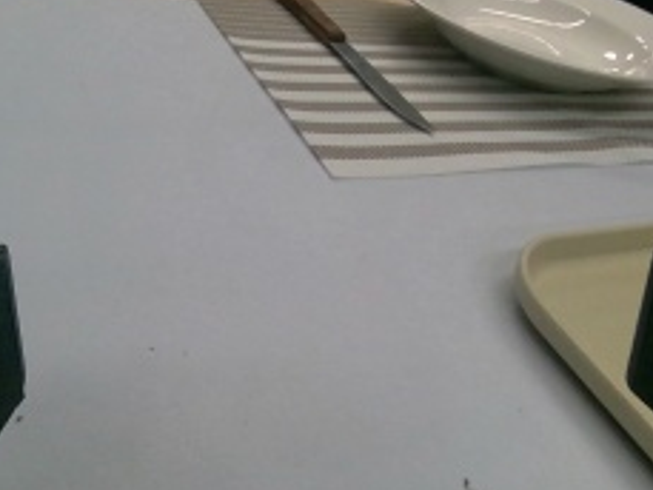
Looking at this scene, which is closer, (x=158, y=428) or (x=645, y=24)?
(x=158, y=428)

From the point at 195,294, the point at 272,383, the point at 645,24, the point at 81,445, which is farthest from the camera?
the point at 645,24

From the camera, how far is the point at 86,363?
0.558ft

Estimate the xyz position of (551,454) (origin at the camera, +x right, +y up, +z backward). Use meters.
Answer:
(0.064, -0.061, -0.184)

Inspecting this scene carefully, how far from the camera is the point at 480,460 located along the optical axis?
0.579 ft

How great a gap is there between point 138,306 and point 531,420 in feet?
0.413

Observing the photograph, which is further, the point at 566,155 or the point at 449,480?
the point at 566,155

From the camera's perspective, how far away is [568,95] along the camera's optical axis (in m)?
0.423

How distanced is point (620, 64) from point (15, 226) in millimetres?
411

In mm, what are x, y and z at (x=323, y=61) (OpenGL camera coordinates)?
(-3, 111, -378)

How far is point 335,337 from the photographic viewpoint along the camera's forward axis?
200mm

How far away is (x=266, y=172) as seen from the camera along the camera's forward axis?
26.7cm

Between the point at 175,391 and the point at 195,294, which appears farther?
the point at 195,294

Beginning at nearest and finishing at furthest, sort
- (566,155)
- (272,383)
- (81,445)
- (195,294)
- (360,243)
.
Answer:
1. (81,445)
2. (272,383)
3. (195,294)
4. (360,243)
5. (566,155)

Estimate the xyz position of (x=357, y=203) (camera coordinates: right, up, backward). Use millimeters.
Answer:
(12, 17, -264)

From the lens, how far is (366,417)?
0.179 m

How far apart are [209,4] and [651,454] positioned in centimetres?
36.1

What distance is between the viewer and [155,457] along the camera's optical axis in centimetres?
15.3

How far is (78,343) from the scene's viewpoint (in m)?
0.175

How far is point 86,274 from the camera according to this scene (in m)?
0.196

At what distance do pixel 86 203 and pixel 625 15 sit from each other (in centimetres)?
44.1

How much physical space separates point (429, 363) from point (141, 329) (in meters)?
0.091
